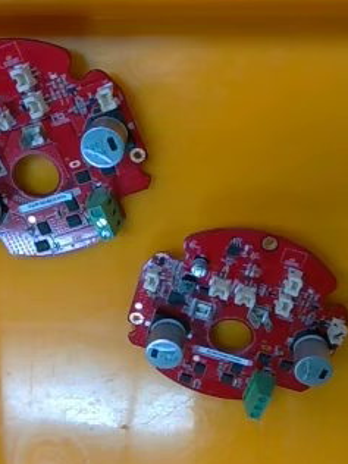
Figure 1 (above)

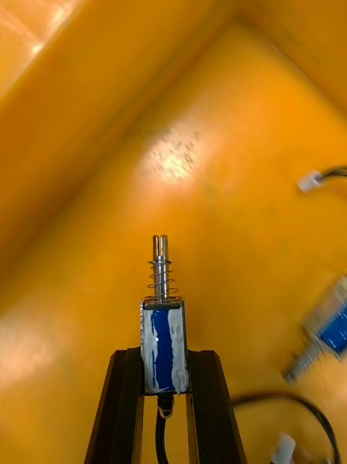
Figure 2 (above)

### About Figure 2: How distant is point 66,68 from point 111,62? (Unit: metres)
0.017 m.

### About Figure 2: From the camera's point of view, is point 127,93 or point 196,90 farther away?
Point 196,90.

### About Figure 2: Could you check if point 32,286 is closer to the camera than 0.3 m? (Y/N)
Y.

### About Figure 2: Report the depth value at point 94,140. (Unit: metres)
0.108 m.

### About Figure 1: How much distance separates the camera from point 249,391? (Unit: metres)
0.263 m.

